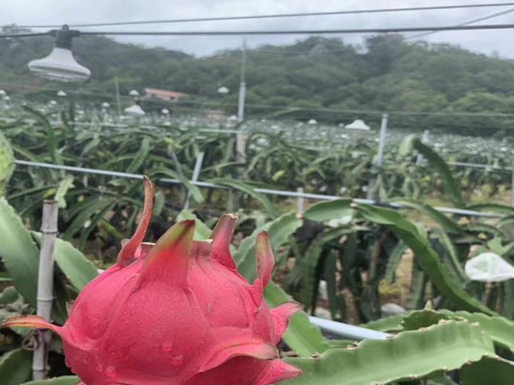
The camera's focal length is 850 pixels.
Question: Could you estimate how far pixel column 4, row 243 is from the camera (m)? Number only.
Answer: 0.920

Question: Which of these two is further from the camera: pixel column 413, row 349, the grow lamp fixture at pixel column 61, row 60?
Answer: grow lamp fixture at pixel column 61, row 60

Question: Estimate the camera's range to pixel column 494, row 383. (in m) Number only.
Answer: 0.819

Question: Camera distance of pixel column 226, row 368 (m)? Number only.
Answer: 0.539

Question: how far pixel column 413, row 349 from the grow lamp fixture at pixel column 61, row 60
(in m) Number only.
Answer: 1.426

